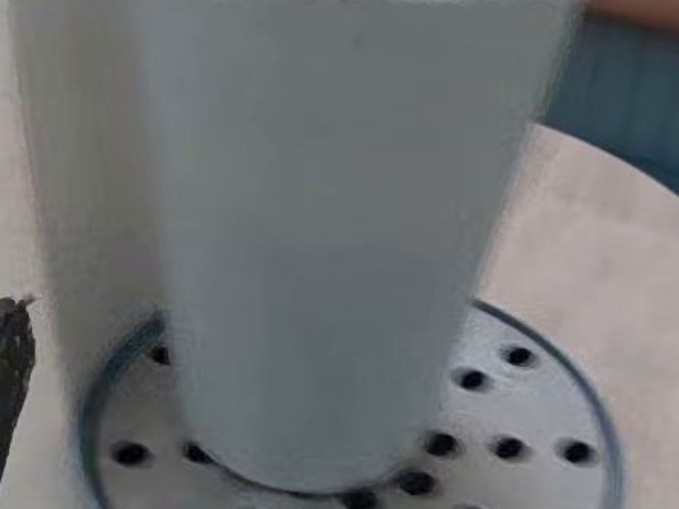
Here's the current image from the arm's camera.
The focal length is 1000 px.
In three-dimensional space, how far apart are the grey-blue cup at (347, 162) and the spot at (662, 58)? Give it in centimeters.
about 100.4 centimeters
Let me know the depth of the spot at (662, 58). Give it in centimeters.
about 108.2 centimeters
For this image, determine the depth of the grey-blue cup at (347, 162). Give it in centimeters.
about 15.4 centimeters
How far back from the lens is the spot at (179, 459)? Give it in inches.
about 8.3 inches
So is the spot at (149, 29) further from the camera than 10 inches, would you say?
nope
